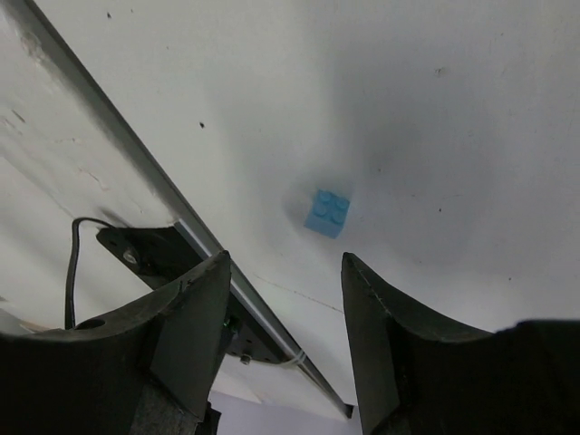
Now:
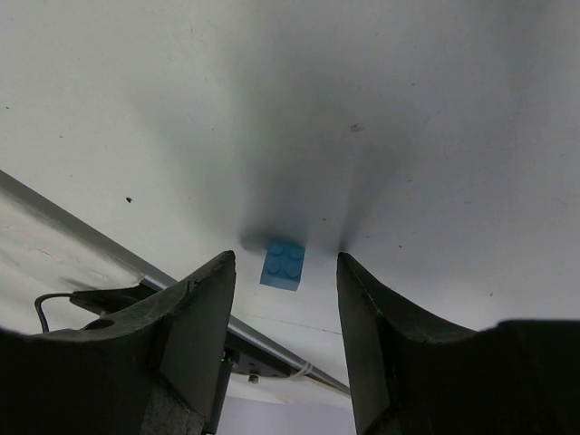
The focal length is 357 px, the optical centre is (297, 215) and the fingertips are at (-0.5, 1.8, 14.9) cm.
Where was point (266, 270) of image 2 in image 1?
[314, 212]
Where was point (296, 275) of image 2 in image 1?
[341, 222]
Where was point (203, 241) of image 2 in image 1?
[254, 183]
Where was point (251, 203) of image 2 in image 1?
[317, 144]
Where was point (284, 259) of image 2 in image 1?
[331, 206]
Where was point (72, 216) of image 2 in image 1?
[137, 138]
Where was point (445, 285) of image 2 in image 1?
[470, 262]
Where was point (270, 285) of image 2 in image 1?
[313, 228]
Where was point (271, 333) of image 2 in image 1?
[278, 305]
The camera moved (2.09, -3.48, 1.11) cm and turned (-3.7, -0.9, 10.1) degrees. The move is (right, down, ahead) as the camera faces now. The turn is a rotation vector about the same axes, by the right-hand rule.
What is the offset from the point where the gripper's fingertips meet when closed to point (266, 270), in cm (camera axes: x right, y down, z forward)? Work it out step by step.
In image 1: (314, 212)
Lens distortion: small
With the camera's turn undone = (314, 212) rotated by (3.7, 0.9, -10.1) degrees = (317, 186)
Shift in y = 186 - 270 = -84 px
Pixels from centre = 186 - 215 = -29 px
Depth = (focal length * move down - pixels from centre * move ahead) / shift = (357 * (-3.48) - (-29) * 1.11) / (-84) = (-1242.36 - (-32.19)) / (-84) = -1210.17 / (-84) = 14.4 cm
Right of the camera = (x - centre x) * depth / focal length = (266 - 297) * 14.4 / 357 = -1.3 cm
Down from the camera = (y - centre y) * depth / focal length = (270 - 215) * 14.4 / 357 = 2.2 cm
Offset = (right, down, depth) - fingertips = (-1.3, 2.2, 14.4) - (-0.5, 1.8, 14.9) = (-0.8, 0.4, -0.5) cm
Between the fingers? yes
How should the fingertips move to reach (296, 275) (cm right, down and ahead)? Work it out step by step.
In image 1: (341, 222)
Lens distortion: small
With the camera's turn undone = (341, 222) rotated by (3.7, 0.9, -10.1) degrees = (345, 191)
Shift in y = 191 - 275 = -84 px
Pixels from centre = 191 - 215 = -24 px
Depth = (focal length * move down - pixels from centre * move ahead) / shift = (357 * (-3.48) - (-24) * 1.11) / (-84) = (-1242.36 - (-26.64)) / (-84) = -1215.72 / (-84) = 14.5 cm
Right of the camera = (x - centre x) * depth / focal length = (296 - 297) * 14.5 / 357 = 0.0 cm
Down from the camera = (y - centre y) * depth / focal length = (275 - 215) * 14.5 / 357 = 2.4 cm
Offset = (right, down, depth) - fingertips = (0.0, 2.4, 14.5) - (-0.5, 1.8, 14.9) = (0.5, 0.6, -0.4) cm
Between the fingers? yes
